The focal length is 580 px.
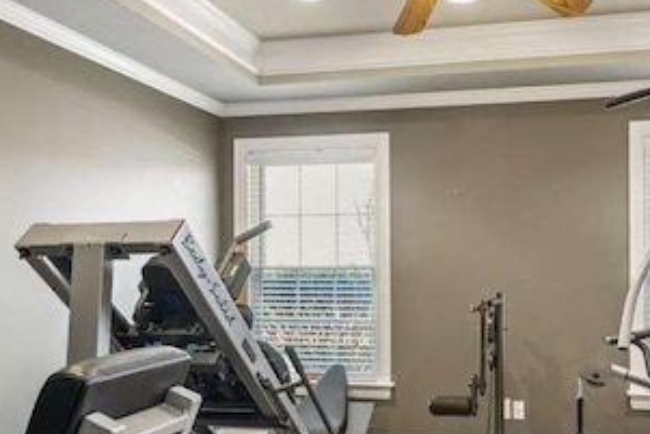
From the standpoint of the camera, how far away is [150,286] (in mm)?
2565

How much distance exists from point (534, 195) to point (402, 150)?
99 centimetres

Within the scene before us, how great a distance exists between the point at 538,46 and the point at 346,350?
2.44m

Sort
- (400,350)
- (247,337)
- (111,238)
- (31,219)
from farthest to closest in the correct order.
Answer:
(400,350) > (31,219) > (247,337) > (111,238)

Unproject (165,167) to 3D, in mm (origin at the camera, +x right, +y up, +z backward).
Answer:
(-979, 296, -4104)

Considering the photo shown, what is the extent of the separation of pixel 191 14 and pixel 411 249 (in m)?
1.94

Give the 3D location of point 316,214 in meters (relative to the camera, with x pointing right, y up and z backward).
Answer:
(-0.03, 0.00, -4.40)

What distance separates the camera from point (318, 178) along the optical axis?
441cm

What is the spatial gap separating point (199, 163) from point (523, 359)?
8.78 feet

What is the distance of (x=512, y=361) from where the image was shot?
371cm

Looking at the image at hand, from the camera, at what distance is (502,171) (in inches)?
152

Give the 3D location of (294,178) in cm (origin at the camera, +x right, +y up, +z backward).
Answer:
(-18, 27, -448)

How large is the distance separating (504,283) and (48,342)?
265 centimetres

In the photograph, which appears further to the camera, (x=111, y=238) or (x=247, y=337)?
(x=247, y=337)

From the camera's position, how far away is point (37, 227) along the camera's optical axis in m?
2.39

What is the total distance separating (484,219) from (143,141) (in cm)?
222

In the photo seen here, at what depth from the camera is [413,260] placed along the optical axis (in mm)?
4062

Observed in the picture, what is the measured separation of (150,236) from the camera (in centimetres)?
219

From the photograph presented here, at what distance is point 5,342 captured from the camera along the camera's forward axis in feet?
9.73

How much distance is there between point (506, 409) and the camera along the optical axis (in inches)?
146

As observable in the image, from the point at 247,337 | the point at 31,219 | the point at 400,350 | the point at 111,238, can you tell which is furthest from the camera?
the point at 400,350

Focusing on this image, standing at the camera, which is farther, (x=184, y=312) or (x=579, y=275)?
(x=579, y=275)

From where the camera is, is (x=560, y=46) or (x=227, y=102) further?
(x=227, y=102)
